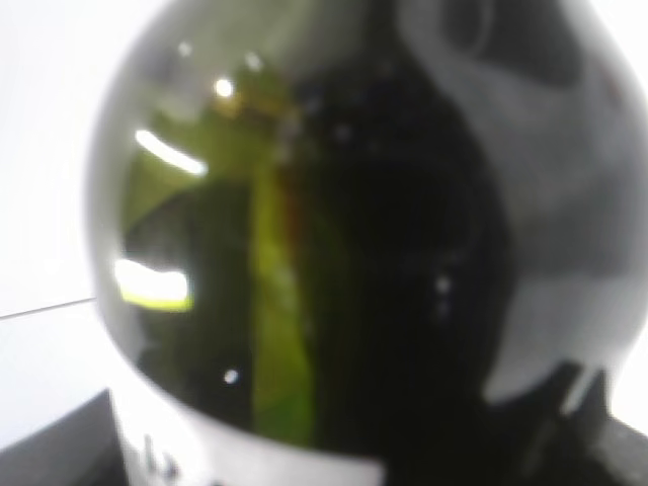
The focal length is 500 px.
Query: whats closer to the camera pixel (x=575, y=470) or pixel (x=8, y=129)
Result: Pixel (x=575, y=470).
Query: Tell me the distance between the camera and pixel (x=76, y=82).
Result: 37.1 cm.
Query: how far away is pixel (x=15, y=114) from the camera in this shot
Result: 37.6 cm.
Query: If you stretched a string from pixel (x=76, y=82) straight to pixel (x=15, y=114), how long would it be?
Result: 5.3 cm.
Query: In terms of distance from the camera, does pixel (x=8, y=193) exceed pixel (x=590, y=471)?
Result: Yes.
